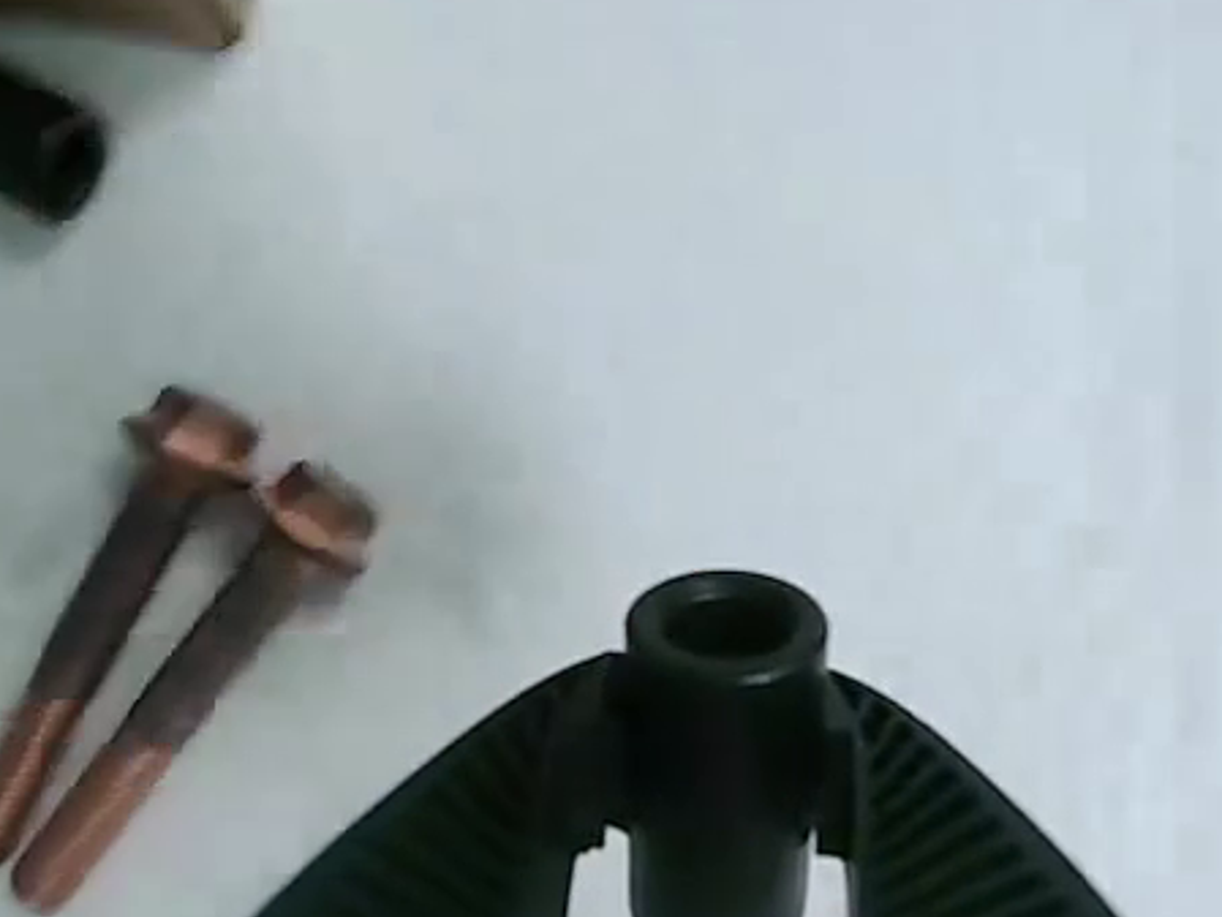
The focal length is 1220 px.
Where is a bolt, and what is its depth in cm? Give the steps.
Position in the image: (317, 531)
Opposite edges: (13, 868), (350, 487)
Span in the image = √((350 − 13)² + (868 − 487)²) = 509 px
Actual span ≈ 7.5 cm
Distance = focal length × actual span ÷ span in the image = 1220 × 7.5 ÷ 509 = 18.0 cm
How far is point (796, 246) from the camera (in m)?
0.194
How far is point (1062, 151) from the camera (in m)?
0.197
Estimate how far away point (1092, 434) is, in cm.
19.5
